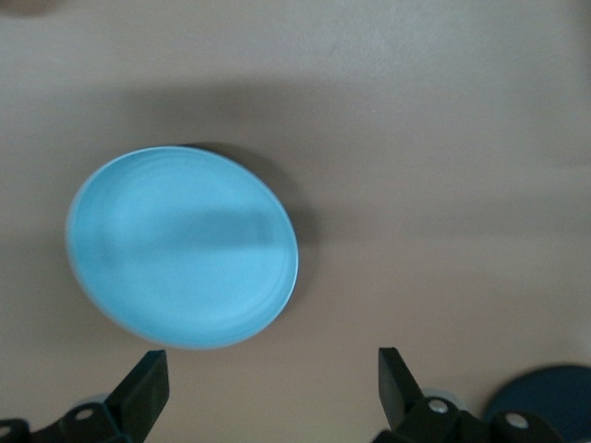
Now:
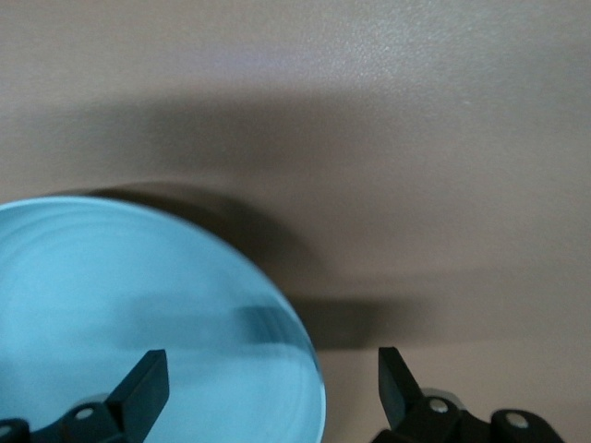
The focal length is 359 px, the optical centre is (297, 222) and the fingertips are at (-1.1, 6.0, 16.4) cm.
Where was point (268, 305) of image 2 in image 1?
[271, 211]
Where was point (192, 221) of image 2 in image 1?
[234, 161]
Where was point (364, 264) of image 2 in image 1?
[322, 191]
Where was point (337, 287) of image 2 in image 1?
[307, 203]
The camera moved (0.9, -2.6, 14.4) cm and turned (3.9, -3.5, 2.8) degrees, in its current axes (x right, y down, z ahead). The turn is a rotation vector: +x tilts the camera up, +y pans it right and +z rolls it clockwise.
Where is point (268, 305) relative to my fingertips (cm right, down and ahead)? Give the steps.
In image 1: (271, 211)
Lens distortion: small
Corrected for the turn = (271, 211) rotated by (-3.9, 3.5, -2.8) degrees = (293, 236)
Shift in y = 236 - 305 = -69 px
Pixels from centre = 236 - 222 = 14 px
Depth = (focal length · move down - pixels from centre · move ahead) / shift = (359 · (-2.6) - 14 · 14.4) / (-69) = (-933.4 - 201.6) / (-69) = -1135 / (-69) = 16.4 cm
Right of the camera = (x - centre x) · depth / focal length = (268 - 297) · 16.4 / 359 = -1.3 cm
Down from the camera = (y - centre y) · depth / focal length = (305 - 222) · 16.4 / 359 = 3.8 cm
Offset = (right, down, depth) - fingertips = (-1.3, 3.8, 16.4) - (-1.1, 6.0, 16.4) = (-0.2, -2.2, 0.0) cm
Would closing now pinch that exact spot? no
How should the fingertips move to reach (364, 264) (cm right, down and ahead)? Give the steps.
In image 1: (322, 191)
Lens distortion: small
Corrected for the turn = (322, 191) rotated by (-3.9, 3.5, -2.8) degrees = (343, 214)
Shift in y = 214 - 264 = -50 px
Pixels from centre = 214 - 222 = -8 px
Depth = (focal length · move down - pixels from centre · move ahead) / shift = (359 · (-2.6) - (-8) · 14.4) / (-50) = (-933.4 - (-115.2)) / (-50) = -818.2 / (-50) = 16.4 cm
Right of the camera = (x - centre x) · depth / focal length = (364 - 297) · 16.4 / 359 = 3.1 cm
Down from the camera = (y - centre y) · depth / focal length = (264 - 222) · 16.4 / 359 = 1.9 cm
Offset = (right, down, depth) - fingertips = (3.1, 1.9, 16.4) - (-1.1, 6.0, 16.4) = (4.2, -4.1, 0.0) cm
Would closing now pinch that exact spot? no
